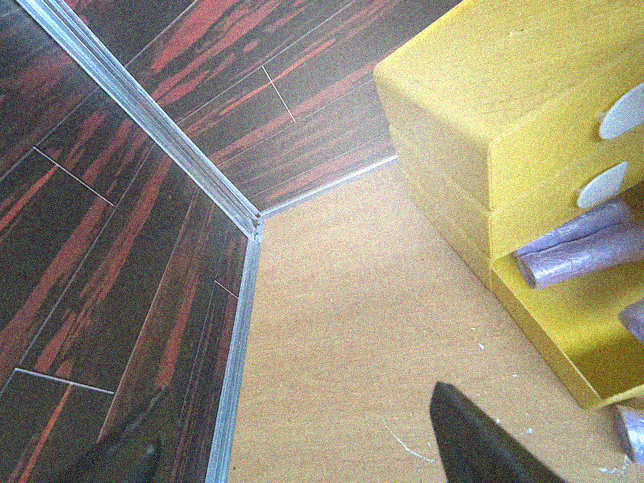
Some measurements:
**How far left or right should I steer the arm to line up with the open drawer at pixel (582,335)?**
right: 28.9 cm

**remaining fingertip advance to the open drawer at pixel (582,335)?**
14.5 cm

